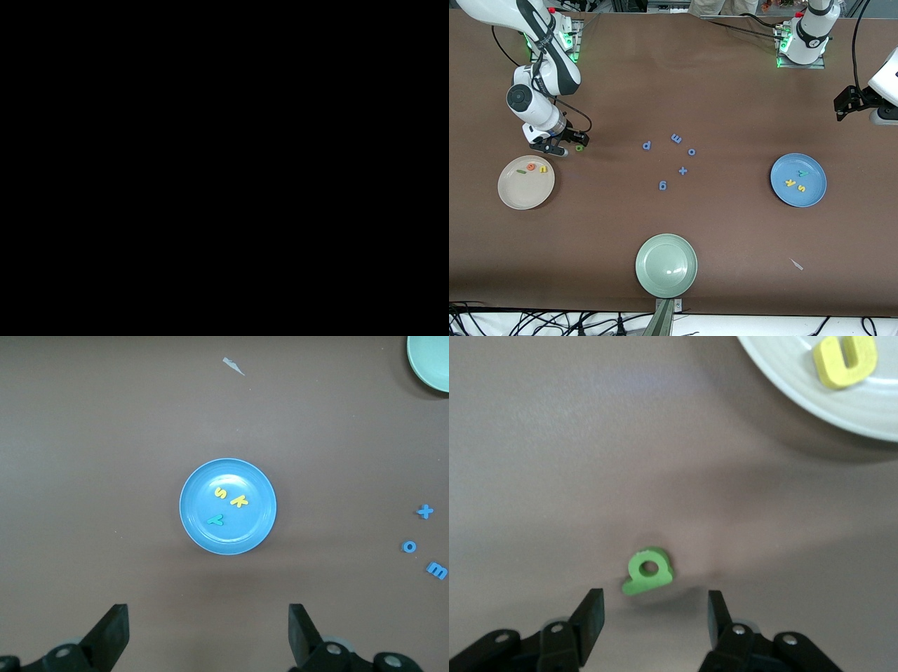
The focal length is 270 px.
Laterally, the beige plate at [800, 395] lies away from the gripper tips by 64mm to the right.
For the fingers to point right at the beige plate at [800, 395], the wrist-cam view says move up.
Along the camera's viewing axis, the beige plate at [800, 395] is 114mm out.
